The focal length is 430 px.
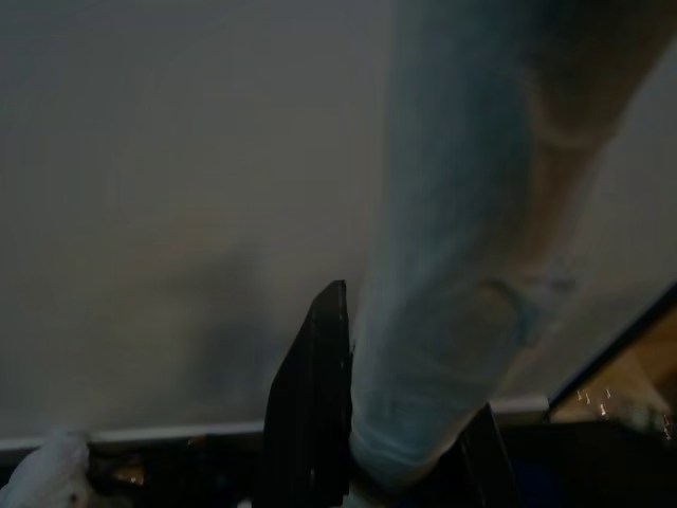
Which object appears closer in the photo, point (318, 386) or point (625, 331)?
point (318, 386)

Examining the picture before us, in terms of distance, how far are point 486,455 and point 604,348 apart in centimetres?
65.5

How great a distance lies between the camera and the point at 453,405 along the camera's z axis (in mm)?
62

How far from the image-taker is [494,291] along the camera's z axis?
0.182ft

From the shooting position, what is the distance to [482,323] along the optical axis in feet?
0.190

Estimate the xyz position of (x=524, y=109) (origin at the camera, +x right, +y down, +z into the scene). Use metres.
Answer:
(0.019, -0.015, 0.045)

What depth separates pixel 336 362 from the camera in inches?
2.94

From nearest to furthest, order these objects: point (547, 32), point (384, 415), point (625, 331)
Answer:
1. point (547, 32)
2. point (384, 415)
3. point (625, 331)

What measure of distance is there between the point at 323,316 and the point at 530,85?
0.179ft

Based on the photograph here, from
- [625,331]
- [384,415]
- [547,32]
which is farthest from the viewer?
[625,331]

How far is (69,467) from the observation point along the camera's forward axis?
57.5 centimetres

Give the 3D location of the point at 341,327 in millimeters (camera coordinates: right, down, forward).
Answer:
(0, 14, 81)

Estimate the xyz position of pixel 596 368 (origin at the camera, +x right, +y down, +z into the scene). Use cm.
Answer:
(39.2, 17.8, 65.2)

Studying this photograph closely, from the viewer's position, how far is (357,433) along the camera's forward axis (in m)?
0.065

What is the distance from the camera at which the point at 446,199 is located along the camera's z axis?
0.051 meters

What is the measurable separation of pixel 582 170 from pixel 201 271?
1.181 ft

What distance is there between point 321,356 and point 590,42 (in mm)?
58

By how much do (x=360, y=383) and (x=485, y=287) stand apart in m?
0.022

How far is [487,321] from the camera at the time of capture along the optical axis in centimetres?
5.8

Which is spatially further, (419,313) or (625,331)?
(625,331)

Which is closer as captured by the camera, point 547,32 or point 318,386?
point 547,32

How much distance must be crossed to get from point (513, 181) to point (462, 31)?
17 millimetres

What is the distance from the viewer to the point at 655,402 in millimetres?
842
